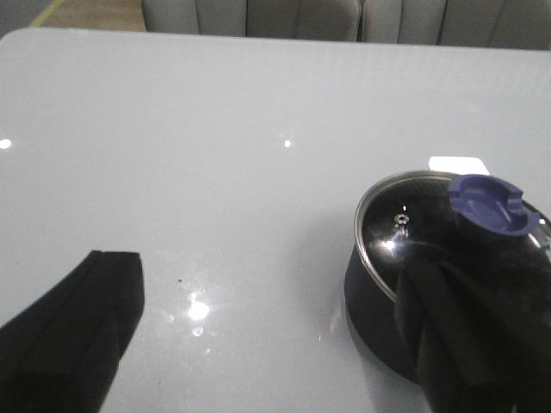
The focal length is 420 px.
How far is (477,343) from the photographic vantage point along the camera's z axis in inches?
3.10

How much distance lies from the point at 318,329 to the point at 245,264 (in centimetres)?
9.3

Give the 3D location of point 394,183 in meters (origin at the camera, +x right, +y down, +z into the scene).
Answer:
(0.105, -0.003, 0.373)

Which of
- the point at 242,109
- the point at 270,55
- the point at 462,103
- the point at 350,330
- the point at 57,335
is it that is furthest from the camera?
the point at 270,55

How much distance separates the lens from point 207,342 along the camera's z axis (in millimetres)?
349

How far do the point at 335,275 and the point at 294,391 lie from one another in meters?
0.116

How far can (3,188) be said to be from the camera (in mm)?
459

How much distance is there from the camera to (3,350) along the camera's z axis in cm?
7.3

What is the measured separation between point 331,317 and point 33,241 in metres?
0.292

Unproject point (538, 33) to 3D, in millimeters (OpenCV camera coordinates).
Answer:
(621, -364, 1006)

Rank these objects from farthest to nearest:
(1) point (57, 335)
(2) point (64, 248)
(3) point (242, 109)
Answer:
(3) point (242, 109) → (2) point (64, 248) → (1) point (57, 335)

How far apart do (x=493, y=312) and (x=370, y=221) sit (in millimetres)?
266

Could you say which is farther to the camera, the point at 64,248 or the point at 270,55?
the point at 270,55

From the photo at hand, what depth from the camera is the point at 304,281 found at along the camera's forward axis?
398mm

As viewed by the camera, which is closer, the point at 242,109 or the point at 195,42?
the point at 242,109

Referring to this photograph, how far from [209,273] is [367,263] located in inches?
6.30

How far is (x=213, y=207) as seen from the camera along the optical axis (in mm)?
462

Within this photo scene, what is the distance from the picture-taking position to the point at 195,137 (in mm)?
553

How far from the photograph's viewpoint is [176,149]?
53.2cm

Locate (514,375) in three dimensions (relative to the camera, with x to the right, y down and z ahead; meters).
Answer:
(0.040, 0.031, 0.071)

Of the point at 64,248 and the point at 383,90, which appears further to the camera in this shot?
the point at 383,90

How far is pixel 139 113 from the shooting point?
58.1cm

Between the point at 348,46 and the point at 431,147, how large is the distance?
31.8 cm
